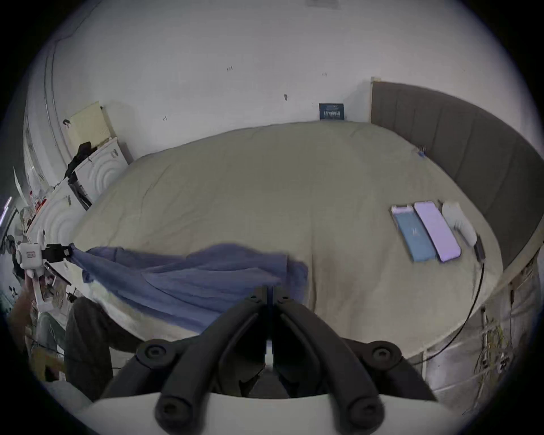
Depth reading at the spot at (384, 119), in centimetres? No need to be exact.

65 centimeters, roughly.

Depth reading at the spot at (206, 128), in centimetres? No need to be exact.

104 centimeters, roughly.

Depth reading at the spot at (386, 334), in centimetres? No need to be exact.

15 centimeters, roughly.

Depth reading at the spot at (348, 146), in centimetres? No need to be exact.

53 centimeters, roughly.

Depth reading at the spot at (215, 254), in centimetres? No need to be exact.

28 centimeters, roughly.

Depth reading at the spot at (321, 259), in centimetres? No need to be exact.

25 centimeters, roughly.

